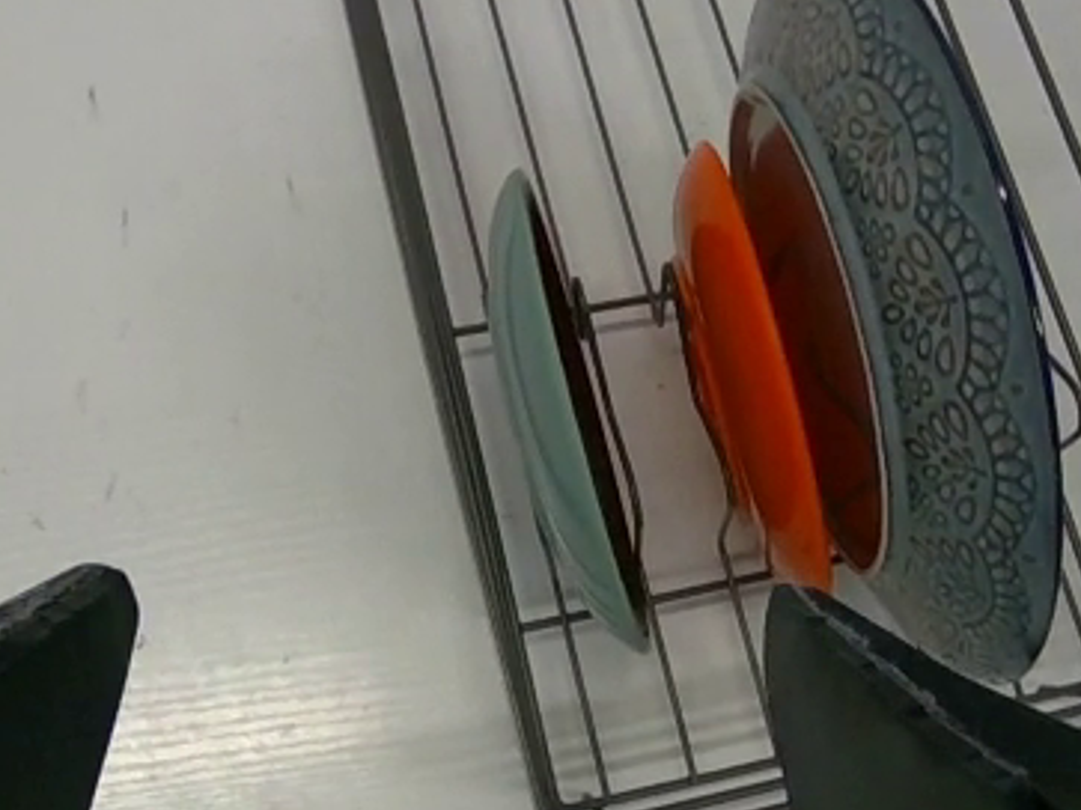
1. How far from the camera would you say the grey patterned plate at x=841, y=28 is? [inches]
Maybe 10.4 inches.
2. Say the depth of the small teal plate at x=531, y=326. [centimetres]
It's roughly 29.7 centimetres from the lens.
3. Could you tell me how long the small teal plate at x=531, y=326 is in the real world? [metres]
Best guess, 0.123 metres.
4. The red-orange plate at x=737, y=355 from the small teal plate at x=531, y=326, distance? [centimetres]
About 5.6 centimetres, straight-line.
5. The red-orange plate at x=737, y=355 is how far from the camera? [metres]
Around 0.307 metres.
